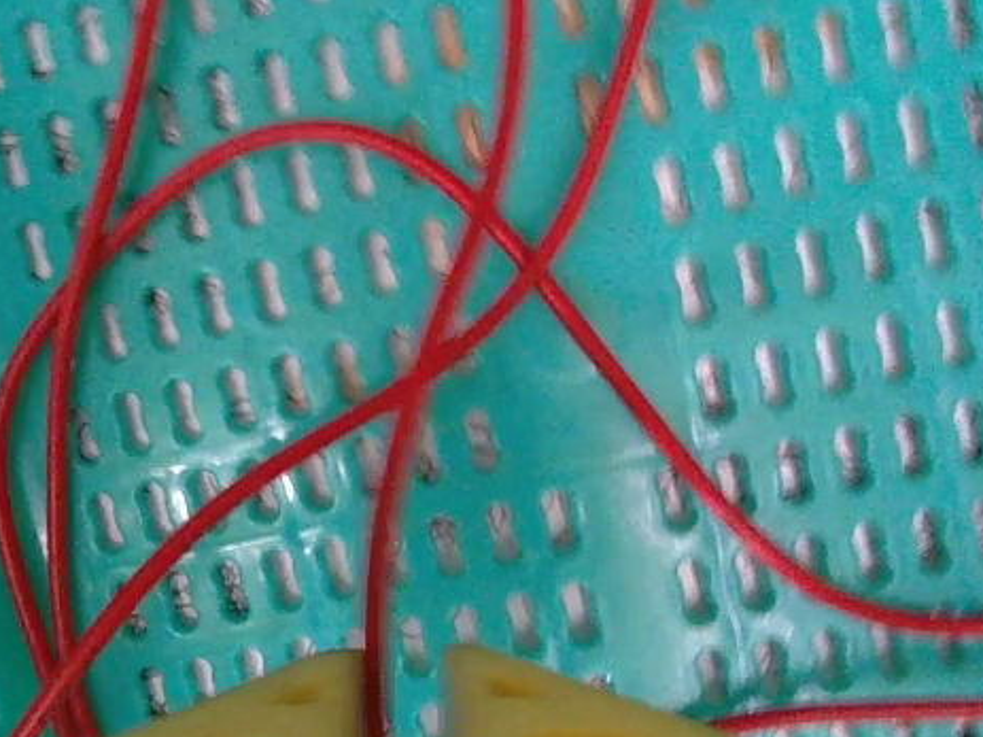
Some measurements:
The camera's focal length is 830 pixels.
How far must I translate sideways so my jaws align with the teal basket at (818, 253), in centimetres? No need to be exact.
Right by 6 centimetres
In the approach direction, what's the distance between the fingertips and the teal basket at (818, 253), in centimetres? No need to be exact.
5 centimetres
